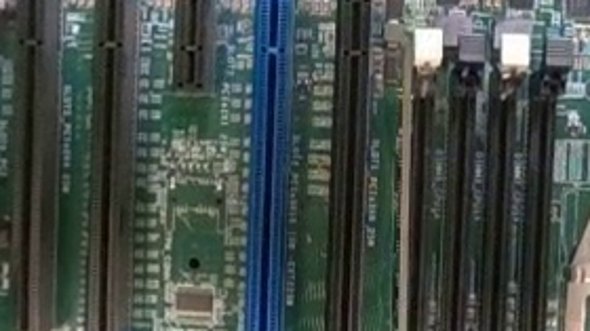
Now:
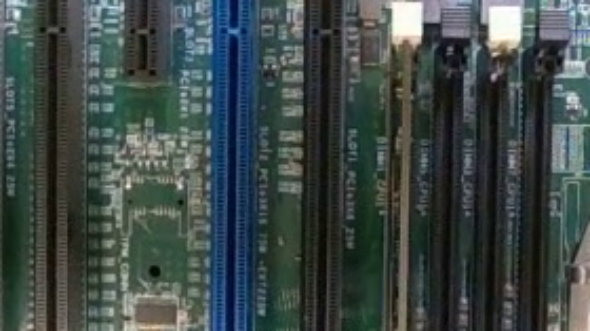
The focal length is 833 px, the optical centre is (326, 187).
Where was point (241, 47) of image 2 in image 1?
[278, 64]
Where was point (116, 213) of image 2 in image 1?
[161, 210]
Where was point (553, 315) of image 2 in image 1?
[551, 310]
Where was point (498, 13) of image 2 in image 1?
[509, 40]
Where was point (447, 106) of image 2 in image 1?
[461, 121]
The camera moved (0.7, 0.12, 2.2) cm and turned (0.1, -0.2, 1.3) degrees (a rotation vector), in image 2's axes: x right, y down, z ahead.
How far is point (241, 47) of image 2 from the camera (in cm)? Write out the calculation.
Same point in image 1: (278, 64)
Lens distortion: small
With the camera's turn undone = (278, 64) rotated by (-0.1, 0.2, -1.3) degrees = (278, 67)
Parallax in x = 278 - 241 = 37 px
Pixels from centre = 278 - 326 = -48 px
Depth = (focal length * move right - pixels from centre * move ahead) / parallax = (833 * 0.7 - (-48) * 2.2) / 37 = (583.1 - (-105.6)) / 37 = 688.7 / 37 = 18.6 cm
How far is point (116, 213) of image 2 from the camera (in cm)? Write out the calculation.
Same point in image 1: (161, 210)
Lens distortion: small
With the camera's turn undone = (161, 210) rotated by (-0.1, 0.2, -1.3) degrees = (165, 215)
Parallax in x = 165 - 116 = 49 px
Pixels from centre = 165 - 326 = -161 px
Depth = (focal length * move right - pixels from centre * move ahead) / parallax = (833 * 0.7 - (-161) * 2.2) / 49 = (583.1 - (-354.2)) / 49 = 937.3 / 49 = 19.1 cm
